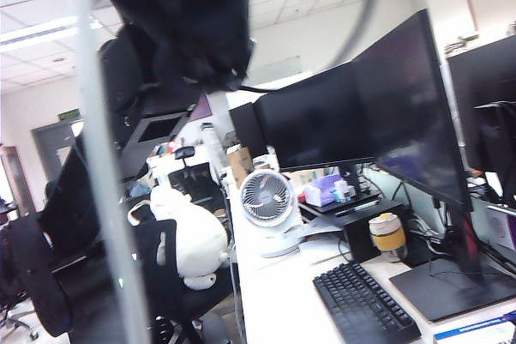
* **the dark arm-like mass at column 172, row 9 side-to-side offset relative to the gripper:** left: 34 mm
* **distance camera to the dark arm-like mass at column 172, row 9:** 150 mm
* **the dark arm-like mass at column 172, row 9 vertical offset from gripper line, tool frame:** up: 47 mm
